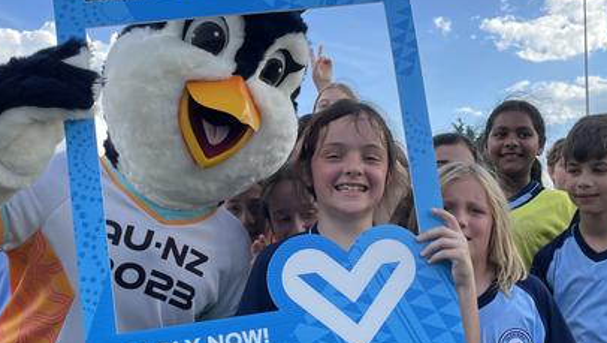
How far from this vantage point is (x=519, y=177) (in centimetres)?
294

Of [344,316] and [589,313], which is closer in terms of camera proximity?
[344,316]

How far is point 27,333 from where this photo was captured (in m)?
1.70

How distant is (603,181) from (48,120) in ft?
5.74

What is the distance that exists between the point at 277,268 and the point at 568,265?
135 centimetres

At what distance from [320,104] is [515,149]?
3.28ft

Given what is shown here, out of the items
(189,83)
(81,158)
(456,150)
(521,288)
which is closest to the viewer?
(81,158)

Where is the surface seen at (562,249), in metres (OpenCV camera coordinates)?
(0.87, 0.26, 2.40)

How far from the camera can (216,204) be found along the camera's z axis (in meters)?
1.83

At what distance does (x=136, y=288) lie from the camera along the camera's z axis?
163 cm

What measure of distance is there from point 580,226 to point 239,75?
4.47ft

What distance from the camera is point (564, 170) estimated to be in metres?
2.43

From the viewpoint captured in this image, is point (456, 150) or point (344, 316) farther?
point (456, 150)

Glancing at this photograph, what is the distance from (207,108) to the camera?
166 centimetres

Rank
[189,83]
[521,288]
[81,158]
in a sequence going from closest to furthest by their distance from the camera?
[81,158]
[189,83]
[521,288]

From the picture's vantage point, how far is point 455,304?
1.39 m

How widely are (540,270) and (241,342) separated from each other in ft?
4.78

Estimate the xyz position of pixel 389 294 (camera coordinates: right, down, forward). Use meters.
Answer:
(0.16, 0.23, 1.37)

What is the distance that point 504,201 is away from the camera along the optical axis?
2.01 metres

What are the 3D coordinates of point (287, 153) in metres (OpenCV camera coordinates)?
(-0.04, -0.04, 1.82)

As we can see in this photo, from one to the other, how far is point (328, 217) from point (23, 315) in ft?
2.49

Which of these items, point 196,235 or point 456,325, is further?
point 196,235

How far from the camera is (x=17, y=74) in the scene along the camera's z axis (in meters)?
1.32
